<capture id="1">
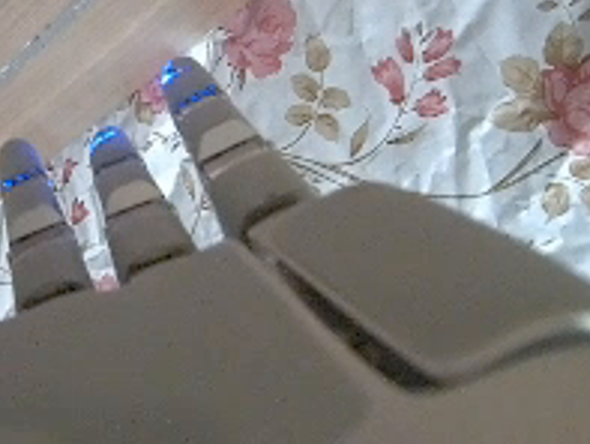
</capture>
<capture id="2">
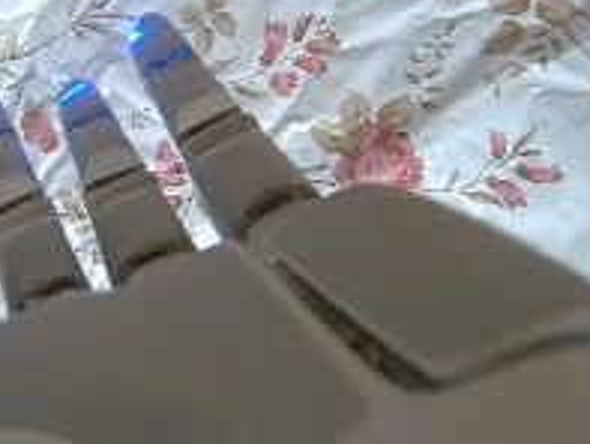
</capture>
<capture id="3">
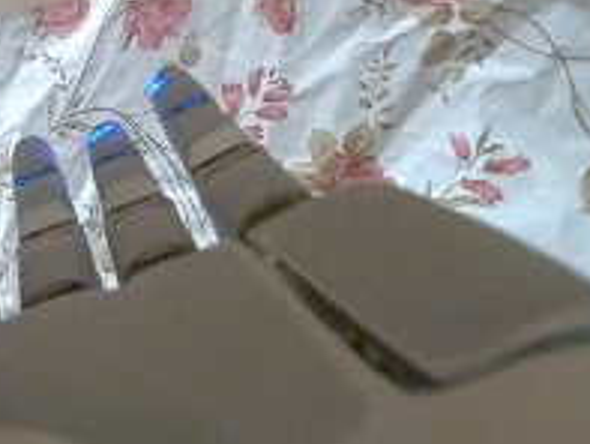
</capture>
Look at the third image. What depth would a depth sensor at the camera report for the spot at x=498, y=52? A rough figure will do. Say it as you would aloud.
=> Fifty-two centimetres.
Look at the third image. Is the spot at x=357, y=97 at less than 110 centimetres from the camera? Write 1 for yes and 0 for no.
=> 1
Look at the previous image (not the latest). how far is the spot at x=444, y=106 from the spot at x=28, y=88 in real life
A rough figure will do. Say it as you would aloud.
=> Thirty-two centimetres.
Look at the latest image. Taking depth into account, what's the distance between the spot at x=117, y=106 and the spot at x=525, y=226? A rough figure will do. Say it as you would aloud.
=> Thirty centimetres.
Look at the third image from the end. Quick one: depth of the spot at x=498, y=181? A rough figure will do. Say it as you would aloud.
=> Fifty-one centimetres.
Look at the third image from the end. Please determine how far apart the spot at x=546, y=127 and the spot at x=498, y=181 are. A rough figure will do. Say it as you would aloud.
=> Four centimetres.
